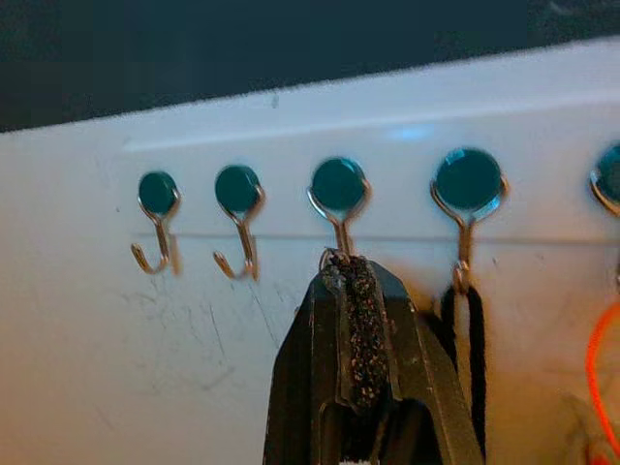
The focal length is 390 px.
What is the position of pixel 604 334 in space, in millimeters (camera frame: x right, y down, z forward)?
(85, 30, 112)

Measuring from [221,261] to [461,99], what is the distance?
11.1cm

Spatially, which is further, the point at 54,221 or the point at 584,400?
the point at 54,221

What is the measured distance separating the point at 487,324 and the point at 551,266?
0.087 feet

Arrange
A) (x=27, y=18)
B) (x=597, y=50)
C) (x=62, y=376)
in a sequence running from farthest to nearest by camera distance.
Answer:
1. (x=62, y=376)
2. (x=27, y=18)
3. (x=597, y=50)

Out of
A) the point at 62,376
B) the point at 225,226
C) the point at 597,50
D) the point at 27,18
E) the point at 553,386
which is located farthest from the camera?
the point at 62,376

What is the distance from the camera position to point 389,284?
9.4cm

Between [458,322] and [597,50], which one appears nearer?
[597,50]

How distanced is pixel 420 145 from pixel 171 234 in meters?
0.114

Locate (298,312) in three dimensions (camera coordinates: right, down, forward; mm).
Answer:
(-2, 19, 90)

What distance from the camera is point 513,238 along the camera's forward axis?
11.6 centimetres

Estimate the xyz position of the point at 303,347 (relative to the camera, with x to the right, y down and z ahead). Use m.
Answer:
(-0.001, 0.023, 0.077)

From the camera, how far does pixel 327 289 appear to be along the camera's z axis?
9.2 cm

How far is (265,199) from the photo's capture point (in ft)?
0.489

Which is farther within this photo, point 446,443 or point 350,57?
point 350,57

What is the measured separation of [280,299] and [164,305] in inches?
2.65

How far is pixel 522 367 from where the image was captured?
0.406ft

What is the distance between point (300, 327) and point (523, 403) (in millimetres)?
91

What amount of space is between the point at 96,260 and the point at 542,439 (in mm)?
210

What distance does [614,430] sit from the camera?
0.116 m

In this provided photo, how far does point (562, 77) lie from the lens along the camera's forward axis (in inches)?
4.11

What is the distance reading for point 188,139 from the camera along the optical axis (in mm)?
163

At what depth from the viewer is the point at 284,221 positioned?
148 mm
